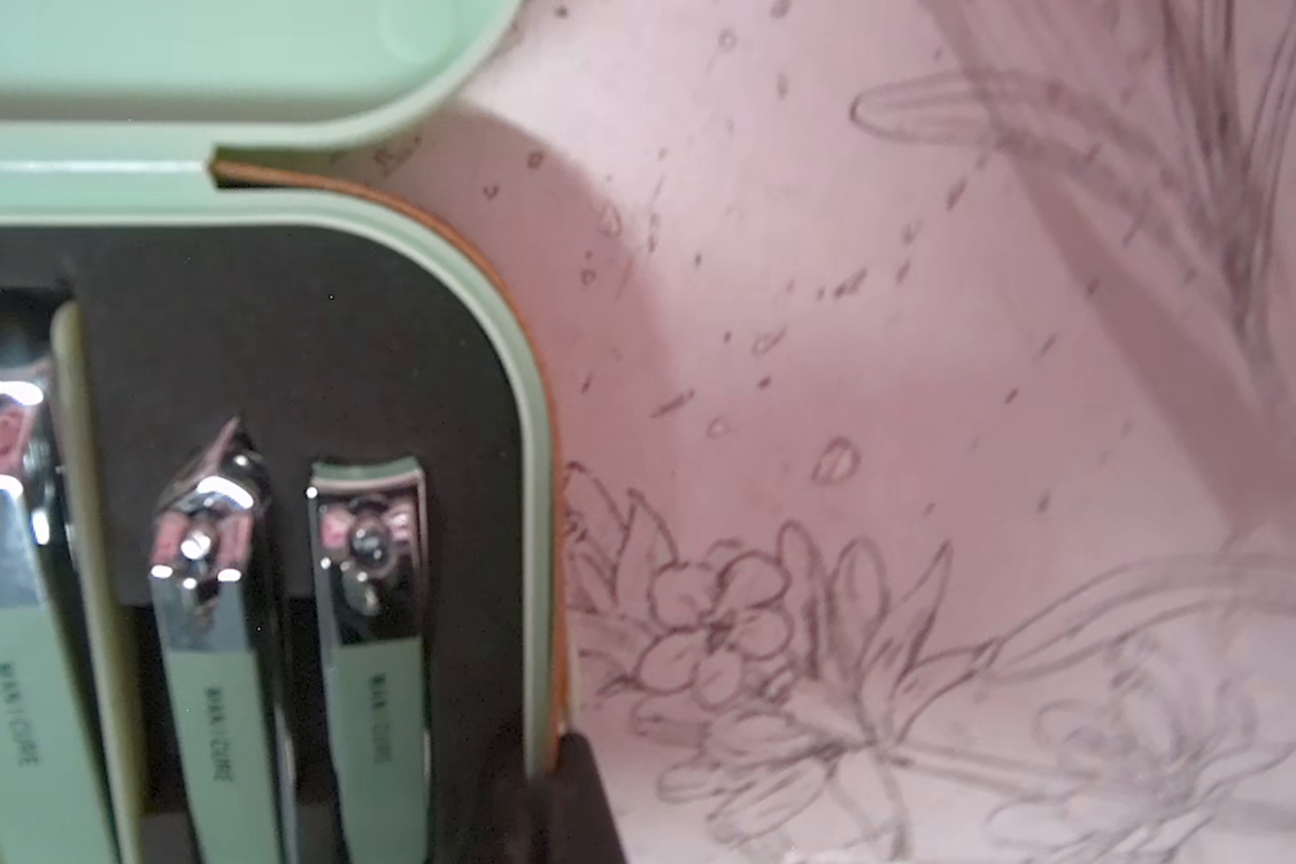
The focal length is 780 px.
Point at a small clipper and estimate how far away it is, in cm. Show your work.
Pixel: (370, 504)
Endpoints: (323, 674), (425, 669)
Apparent size = sqrt((425 - 323)^2 + (674 - 669)^2) = 102 px
True size: about 1.2 cm
Distance = focal length * true size / apparent size = 780 * 1.2 / 102 = 9.2 cm
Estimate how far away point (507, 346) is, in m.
0.089
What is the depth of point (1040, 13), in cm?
9.8
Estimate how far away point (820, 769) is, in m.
0.112
